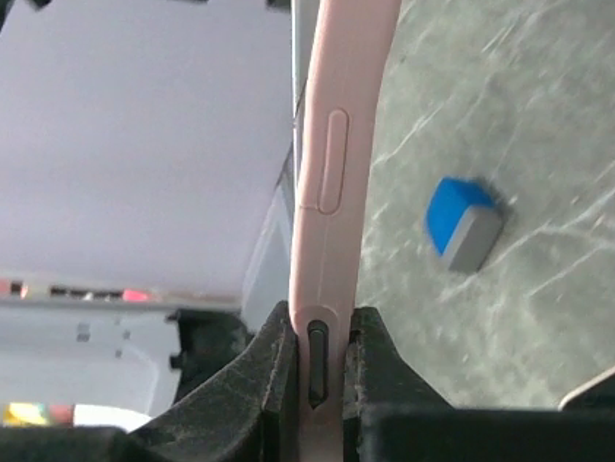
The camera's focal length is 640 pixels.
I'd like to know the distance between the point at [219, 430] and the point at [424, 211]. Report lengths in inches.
Around 15.2 in
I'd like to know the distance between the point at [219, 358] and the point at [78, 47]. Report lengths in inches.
Around 13.1 in
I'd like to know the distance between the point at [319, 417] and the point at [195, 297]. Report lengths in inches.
Around 31.2 in
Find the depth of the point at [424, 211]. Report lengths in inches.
Around 17.7 in
